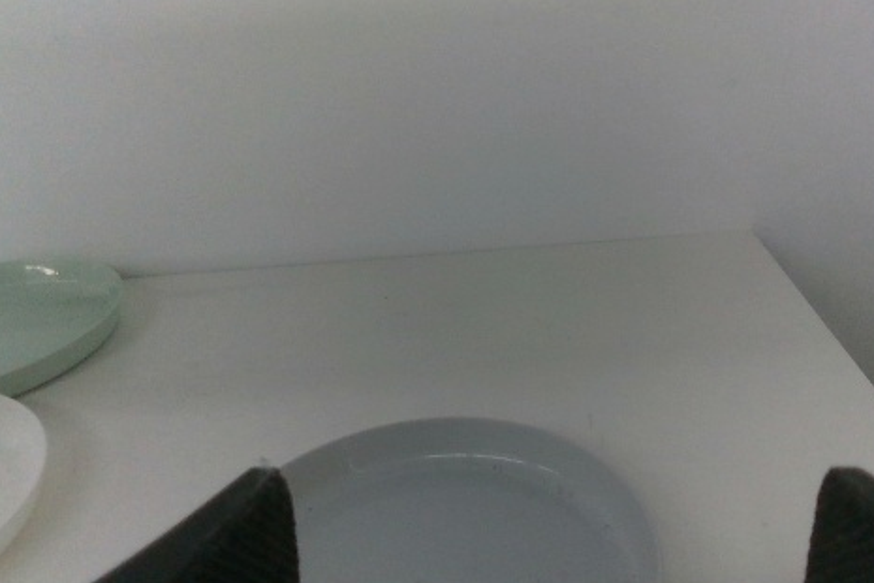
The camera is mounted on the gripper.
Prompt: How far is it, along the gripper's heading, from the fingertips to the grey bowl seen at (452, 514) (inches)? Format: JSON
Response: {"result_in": 8.8}

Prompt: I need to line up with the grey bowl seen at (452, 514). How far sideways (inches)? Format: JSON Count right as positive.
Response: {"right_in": -1.3}

